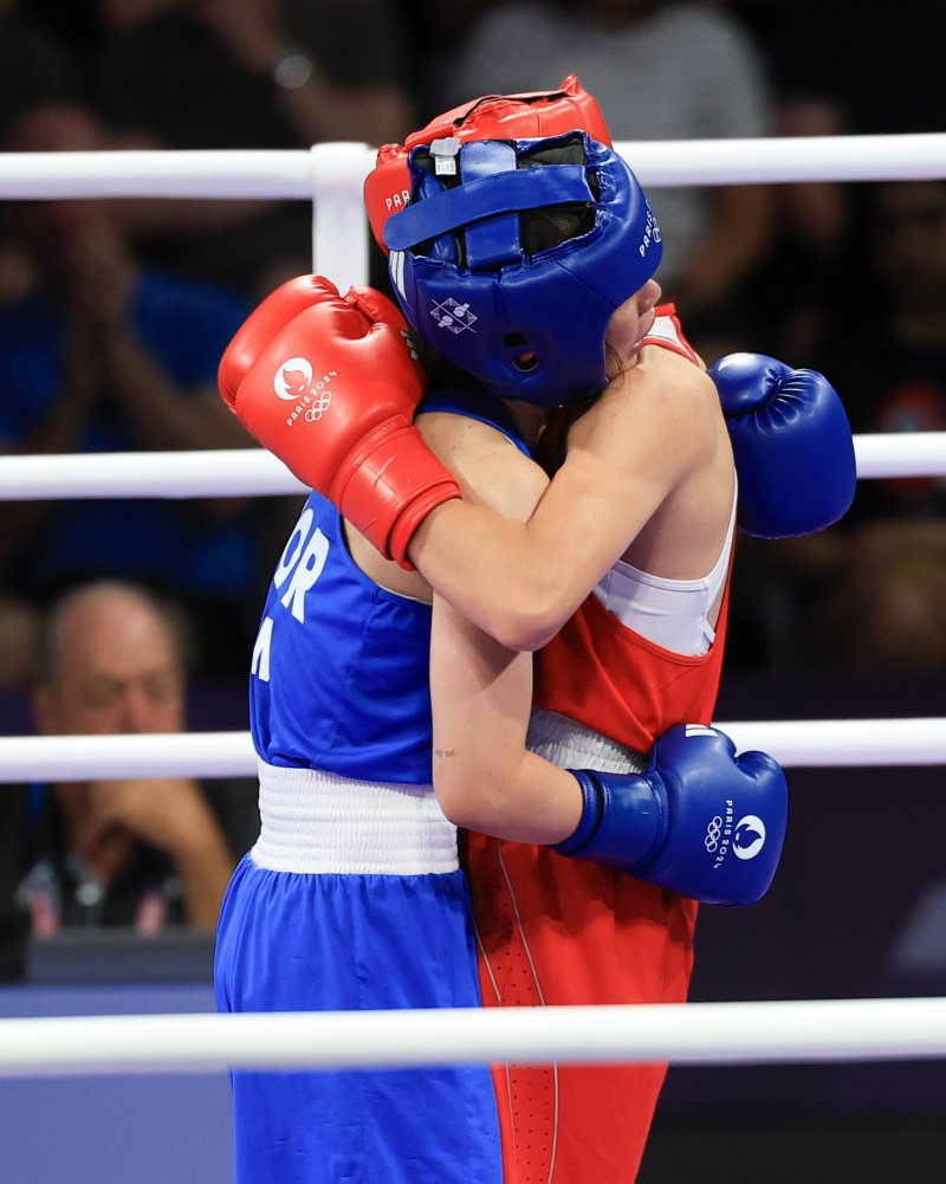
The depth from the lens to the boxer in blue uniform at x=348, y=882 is 2.14 m.
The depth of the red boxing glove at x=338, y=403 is 2.04 m.
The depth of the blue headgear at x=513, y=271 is 2.00 m.
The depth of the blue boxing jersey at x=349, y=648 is 2.11 m.
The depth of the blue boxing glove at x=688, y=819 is 2.09 m.
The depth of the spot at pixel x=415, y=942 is 2.11 m.
